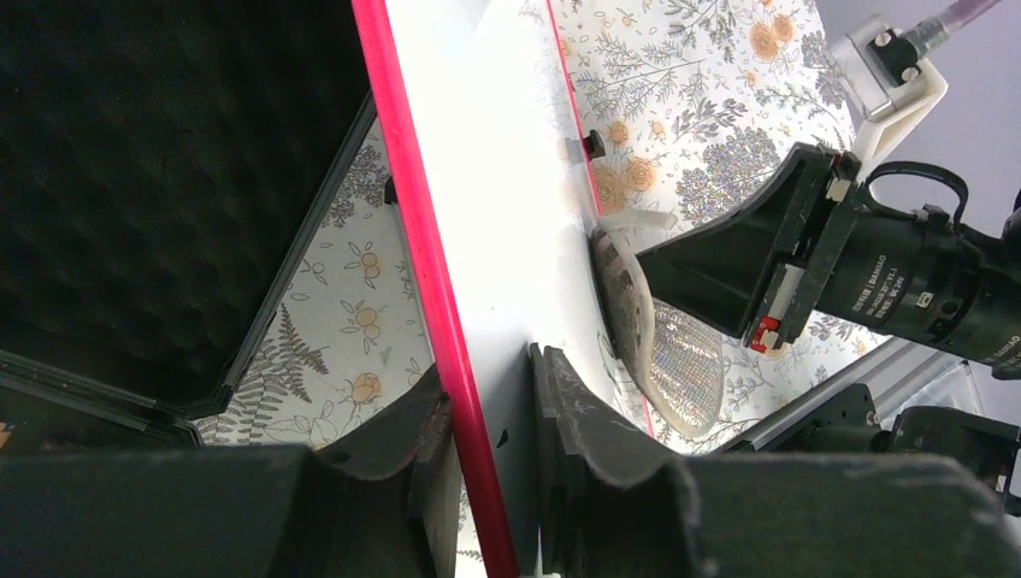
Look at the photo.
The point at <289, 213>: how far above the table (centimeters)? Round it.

11

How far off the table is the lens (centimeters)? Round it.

33

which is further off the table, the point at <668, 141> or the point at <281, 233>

point at <281, 233>

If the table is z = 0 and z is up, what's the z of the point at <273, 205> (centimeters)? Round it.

11

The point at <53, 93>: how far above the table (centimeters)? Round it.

11

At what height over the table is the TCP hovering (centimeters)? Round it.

19

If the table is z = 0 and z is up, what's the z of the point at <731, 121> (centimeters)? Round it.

0

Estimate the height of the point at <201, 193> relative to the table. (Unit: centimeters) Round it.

10

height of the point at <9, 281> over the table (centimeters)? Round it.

6

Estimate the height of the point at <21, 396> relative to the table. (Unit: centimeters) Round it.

5

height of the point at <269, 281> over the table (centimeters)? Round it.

9

